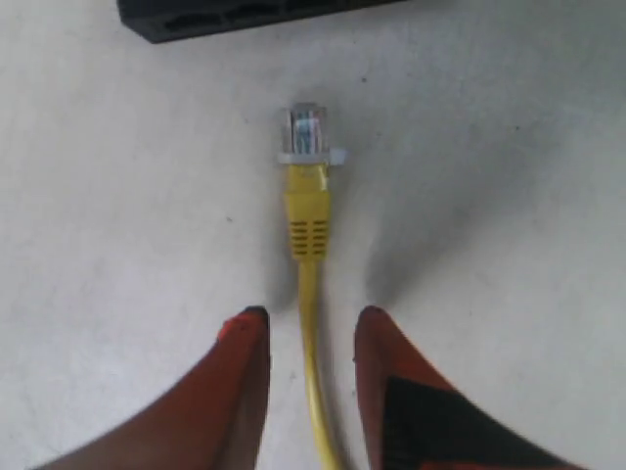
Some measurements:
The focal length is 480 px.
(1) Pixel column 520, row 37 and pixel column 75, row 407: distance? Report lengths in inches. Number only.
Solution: 6.2
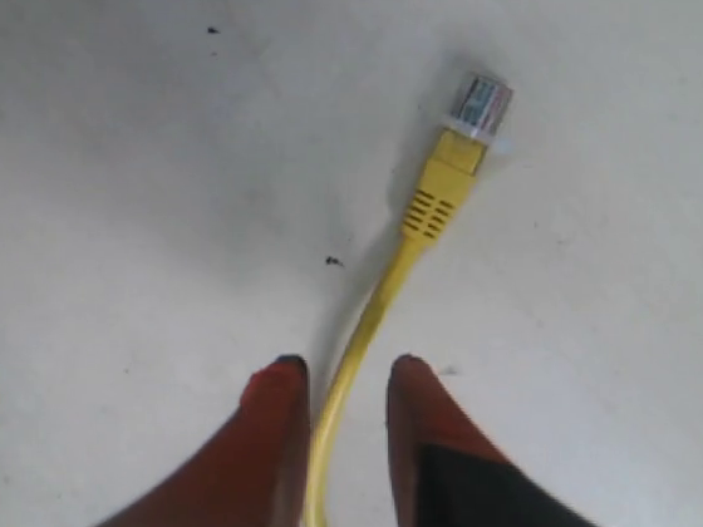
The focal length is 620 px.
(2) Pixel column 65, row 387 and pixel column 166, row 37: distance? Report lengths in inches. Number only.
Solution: 3.6
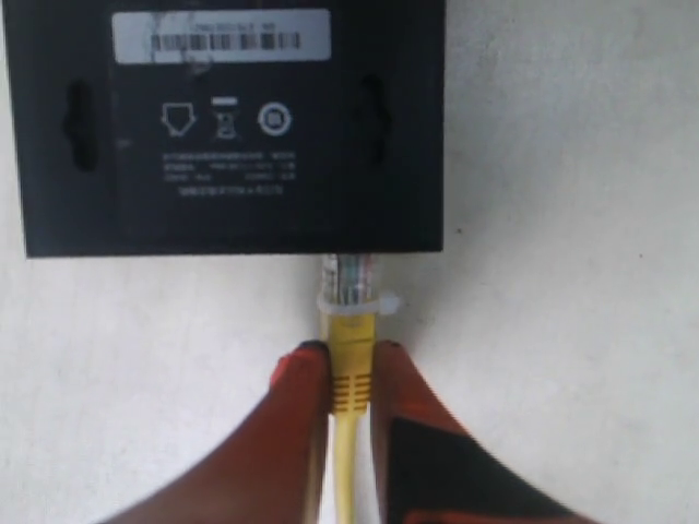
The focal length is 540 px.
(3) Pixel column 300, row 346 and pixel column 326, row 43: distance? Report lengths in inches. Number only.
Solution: 2.3
